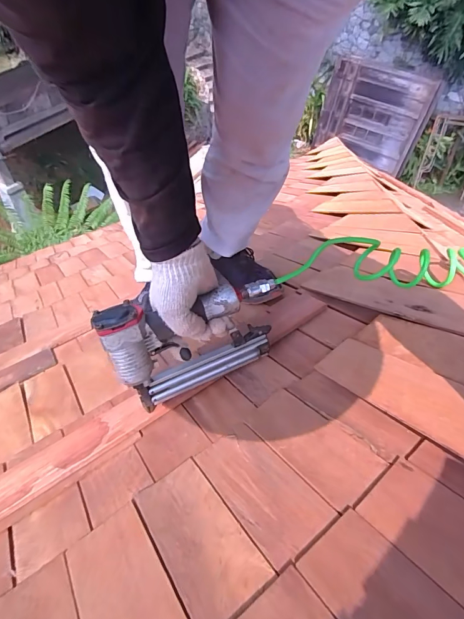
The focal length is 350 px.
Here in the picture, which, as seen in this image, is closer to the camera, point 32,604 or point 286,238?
point 32,604

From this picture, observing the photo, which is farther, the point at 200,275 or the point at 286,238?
the point at 286,238

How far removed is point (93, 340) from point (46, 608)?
0.541 m

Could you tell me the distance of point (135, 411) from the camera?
54.7 cm

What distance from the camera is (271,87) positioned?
449 millimetres

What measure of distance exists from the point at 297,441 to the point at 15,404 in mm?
527

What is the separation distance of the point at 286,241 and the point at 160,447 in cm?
73.8

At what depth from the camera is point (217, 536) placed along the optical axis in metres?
0.376

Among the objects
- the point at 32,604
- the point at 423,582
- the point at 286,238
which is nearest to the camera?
the point at 423,582

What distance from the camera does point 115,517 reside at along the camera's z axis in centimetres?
42.8

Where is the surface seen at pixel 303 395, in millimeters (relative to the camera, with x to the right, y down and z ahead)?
(103, 124, 512)

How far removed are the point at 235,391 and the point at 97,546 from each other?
0.838 feet

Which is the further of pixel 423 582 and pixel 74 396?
pixel 74 396

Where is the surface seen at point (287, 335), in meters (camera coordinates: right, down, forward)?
(0.103, 0.048, 0.652)

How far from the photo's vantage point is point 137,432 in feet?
1.726

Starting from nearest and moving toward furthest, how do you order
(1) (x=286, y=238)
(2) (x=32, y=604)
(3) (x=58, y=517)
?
(2) (x=32, y=604) → (3) (x=58, y=517) → (1) (x=286, y=238)

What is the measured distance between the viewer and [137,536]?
1.302ft

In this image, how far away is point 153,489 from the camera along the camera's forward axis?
1.457 ft

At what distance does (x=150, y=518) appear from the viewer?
409mm

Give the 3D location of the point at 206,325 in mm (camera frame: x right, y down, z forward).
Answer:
(-35, 21, 486)

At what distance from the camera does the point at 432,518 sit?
1.102 ft

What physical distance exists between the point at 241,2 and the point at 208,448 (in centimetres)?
54.0

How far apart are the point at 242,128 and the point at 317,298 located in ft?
1.169
